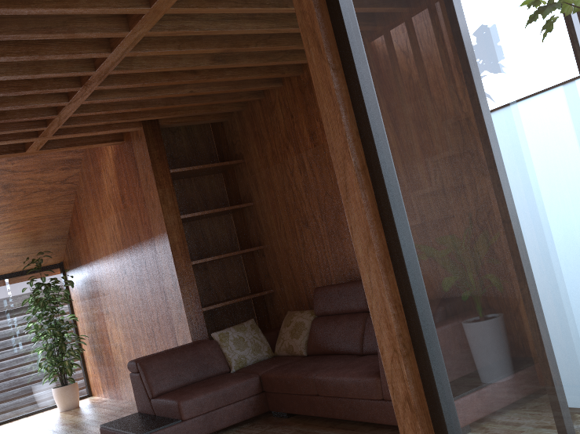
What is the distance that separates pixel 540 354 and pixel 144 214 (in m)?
4.32

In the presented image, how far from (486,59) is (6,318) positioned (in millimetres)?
6888

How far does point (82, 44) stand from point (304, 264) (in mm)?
2553

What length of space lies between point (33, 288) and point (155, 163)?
104 inches

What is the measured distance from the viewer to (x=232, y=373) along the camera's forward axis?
492 centimetres

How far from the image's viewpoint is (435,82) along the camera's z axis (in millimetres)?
1991

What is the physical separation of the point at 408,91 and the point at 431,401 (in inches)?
37.9

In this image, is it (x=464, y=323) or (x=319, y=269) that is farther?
(x=319, y=269)

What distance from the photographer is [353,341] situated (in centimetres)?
450

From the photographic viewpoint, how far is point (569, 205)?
1714 mm

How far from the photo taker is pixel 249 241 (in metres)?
6.09

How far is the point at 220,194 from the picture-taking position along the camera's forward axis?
6.24 meters

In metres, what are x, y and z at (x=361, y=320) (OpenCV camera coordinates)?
(0.46, 0.67, 4.51)

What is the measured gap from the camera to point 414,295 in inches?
85.8

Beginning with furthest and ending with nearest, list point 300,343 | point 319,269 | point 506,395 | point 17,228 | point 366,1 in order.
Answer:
point 17,228
point 319,269
point 300,343
point 366,1
point 506,395

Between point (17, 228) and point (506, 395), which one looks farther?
point (17, 228)

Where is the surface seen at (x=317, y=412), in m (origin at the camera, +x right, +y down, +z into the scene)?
(0.17, 1.18, 4.21)

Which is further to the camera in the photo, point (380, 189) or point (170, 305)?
point (170, 305)

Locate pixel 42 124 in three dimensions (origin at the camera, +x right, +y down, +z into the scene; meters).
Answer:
(-1.72, -0.65, 4.81)

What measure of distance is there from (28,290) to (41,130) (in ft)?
10.9

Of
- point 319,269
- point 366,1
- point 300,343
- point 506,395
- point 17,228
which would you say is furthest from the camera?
point 17,228

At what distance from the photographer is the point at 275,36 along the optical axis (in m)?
4.27

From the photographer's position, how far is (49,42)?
3493 millimetres
